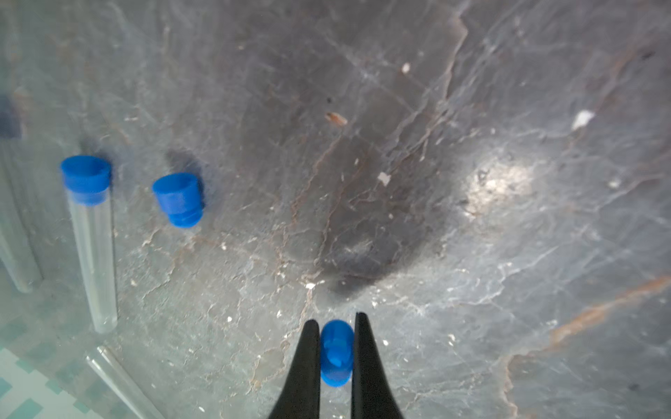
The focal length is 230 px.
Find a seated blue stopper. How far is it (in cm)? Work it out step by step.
Pixel: (87, 170)
Opposite edges: (85, 155), (85, 205)
Size in pixels = 205 - 155 = 50 px
Actual size ~ 2.4 cm
Depth = focal length * actual size / size in pixels = 230 * 2.4 / 50 = 11.0 cm
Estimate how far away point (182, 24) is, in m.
0.08
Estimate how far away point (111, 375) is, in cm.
26.8
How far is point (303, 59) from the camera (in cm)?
7.5
